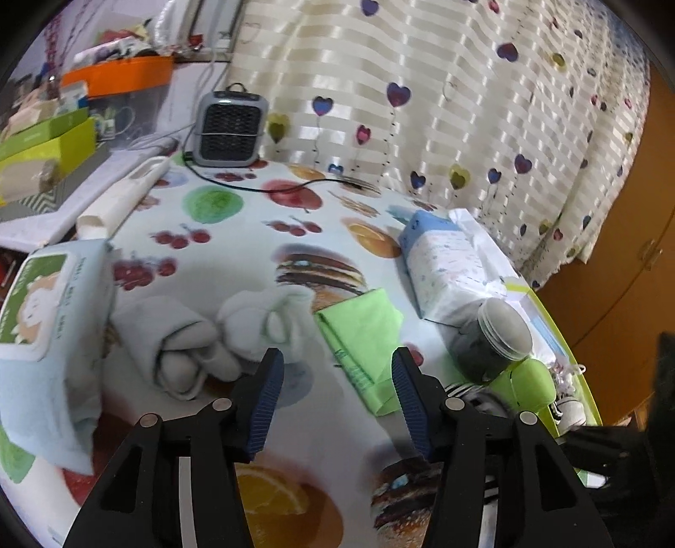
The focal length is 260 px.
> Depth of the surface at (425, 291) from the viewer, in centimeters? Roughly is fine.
26 cm.
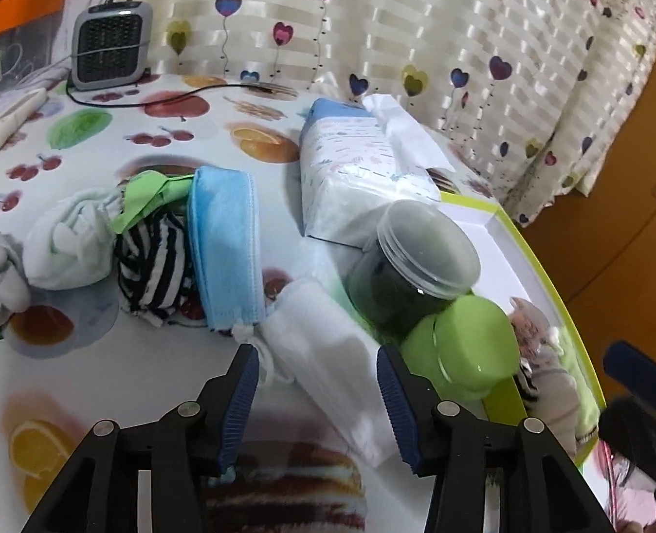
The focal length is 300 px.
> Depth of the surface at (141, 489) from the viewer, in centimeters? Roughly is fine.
9 cm.
